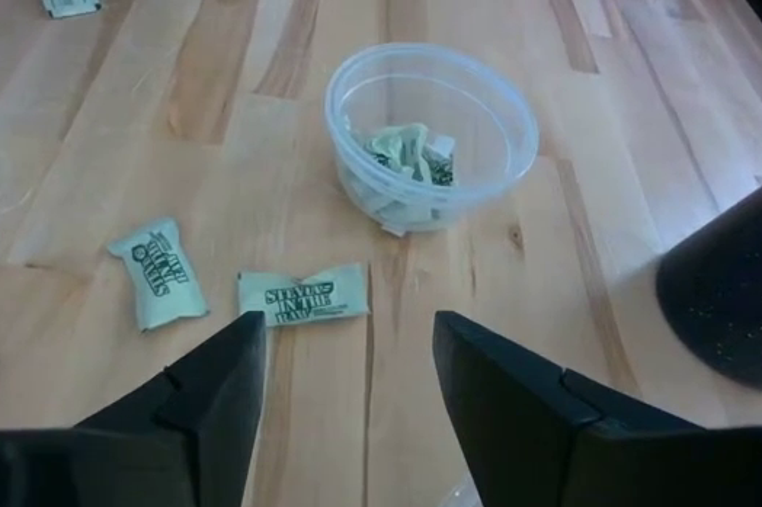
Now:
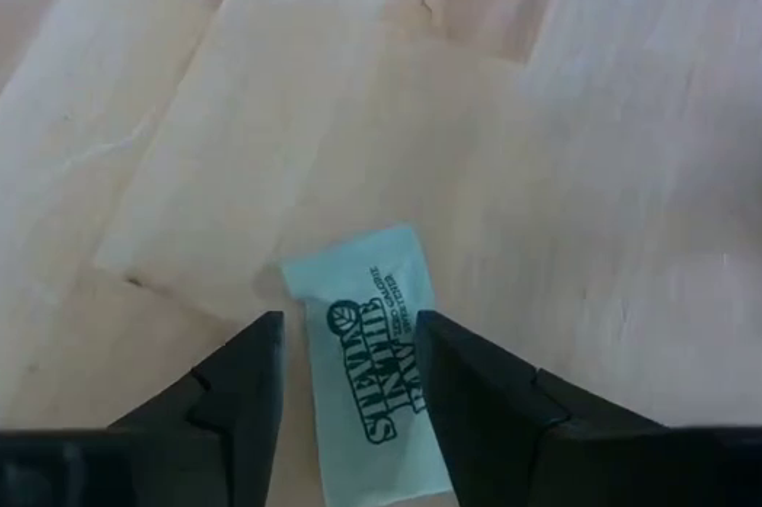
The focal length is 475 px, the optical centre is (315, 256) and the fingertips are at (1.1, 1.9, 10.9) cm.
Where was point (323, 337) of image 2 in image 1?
[133, 264]
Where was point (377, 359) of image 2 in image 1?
[157, 263]
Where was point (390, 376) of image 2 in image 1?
[164, 268]
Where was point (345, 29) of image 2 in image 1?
[132, 140]
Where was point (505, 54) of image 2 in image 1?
[212, 142]
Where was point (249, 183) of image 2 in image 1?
[89, 213]
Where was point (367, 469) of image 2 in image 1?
[156, 307]
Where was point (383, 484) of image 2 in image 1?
[163, 313]
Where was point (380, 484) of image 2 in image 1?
[162, 313]
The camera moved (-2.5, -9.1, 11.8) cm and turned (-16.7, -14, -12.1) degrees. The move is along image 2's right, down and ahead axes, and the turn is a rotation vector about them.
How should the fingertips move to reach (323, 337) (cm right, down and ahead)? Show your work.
In image 1: (133, 264)
Lens distortion: small
Corrected for the turn = (133, 264) rotated by (16.7, 14, 12.1) degrees = (268, 100)
Shift in y = 100 − 337 = -237 px
Pixels from centre = 100 − 256 = -156 px
Depth = (focal length × move down − pixels from centre × move ahead) / shift = (475 × (-9.1) − (-156) × 11.8) / (-237) = (-4322.5 − (-1840.8)) / (-237) = -2481.7 / (-237) = 10.5 cm
Right of the camera = (x − centre x) × depth / focal length = (323 − 315) × 10.5 / 475 = 0.2 cm
Down from the camera = (y − centre y) × depth / focal length = (337 − 256) × 10.5 / 475 = 1.8 cm
Offset = (right, down, depth) − fingertips = (0.2, 1.8, 10.5) − (1.1, 1.9, 10.9) = (-0.9, -0.1, -0.4) cm
Between the fingers? yes
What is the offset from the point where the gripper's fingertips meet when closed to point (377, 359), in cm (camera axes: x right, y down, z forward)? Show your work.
In image 1: (157, 263)
Lens distortion: small
Corrected for the turn = (157, 263) rotated by (16.7, 14, 12.1) degrees = (291, 103)
Shift in y = 103 − 359 = -256 px
Pixels from centre = 103 − 256 = -153 px
Depth = (focal length × move down − pixels from centre × move ahead) / shift = (475 × (-9.1) − (-153) × 11.8) / (-256) = (-4322.5 − (-1805.4)) / (-256) = -2517.1 / (-256) = 9.8 cm
Right of the camera = (x − centre x) × depth / focal length = (377 − 315) × 9.8 / 475 = 1.3 cm
Down from the camera = (y − centre y) × depth / focal length = (359 − 256) × 9.8 / 475 = 2.1 cm
Offset = (right, down, depth) − fingertips = (1.3, 2.1, 9.8) − (1.1, 1.9, 10.9) = (0.2, 0.2, -1.1) cm
Between the fingers? yes
